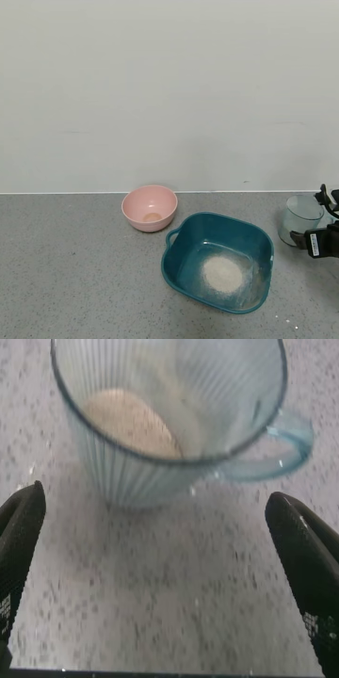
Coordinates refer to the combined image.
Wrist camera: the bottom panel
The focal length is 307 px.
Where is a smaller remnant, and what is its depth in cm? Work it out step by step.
Pixel: (132, 422)
Edges: (93, 396), (180, 454)
Apparent size = sqrt((180 - 93)^2 + (454 - 396)^2) = 105 px
Actual size: about 7.2 cm
Depth = focal length * actual size / apparent size = 307 * 7.2 / 105 = 21.1 cm
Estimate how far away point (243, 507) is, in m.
0.212
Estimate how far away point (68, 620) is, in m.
0.184
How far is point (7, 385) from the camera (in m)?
0.210
